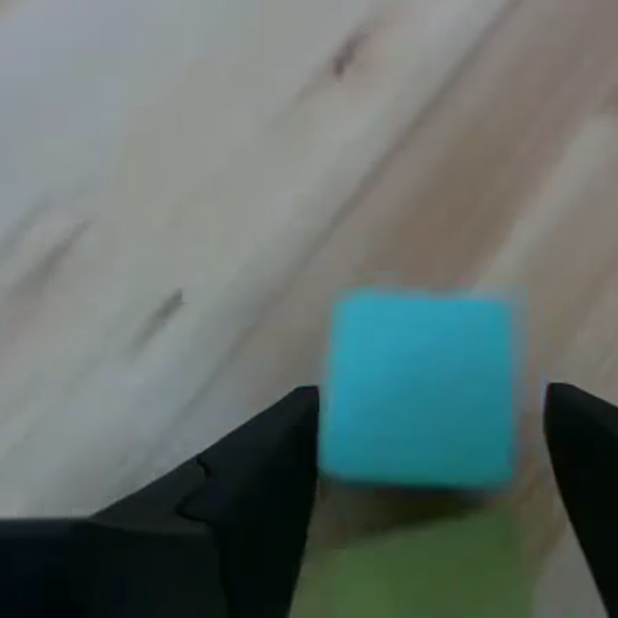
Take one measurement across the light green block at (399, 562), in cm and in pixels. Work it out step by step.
Real span ≈ 4.0 cm
Edge pixels: (323, 562), (522, 562)
Span in the image = 522 - 323 = 199 px
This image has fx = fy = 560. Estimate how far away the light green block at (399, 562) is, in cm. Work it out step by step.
Depth = focal length × real span / span in the image = 560 × 4.0 / 199 = 11.3 cm
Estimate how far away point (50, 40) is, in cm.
13.5
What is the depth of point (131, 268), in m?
0.122
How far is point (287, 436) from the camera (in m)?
0.083
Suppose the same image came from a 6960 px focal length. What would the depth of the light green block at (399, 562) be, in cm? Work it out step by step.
Depth = focal length × real span / span in the image = 6960 × 4.0 / 199 = 139.9 cm
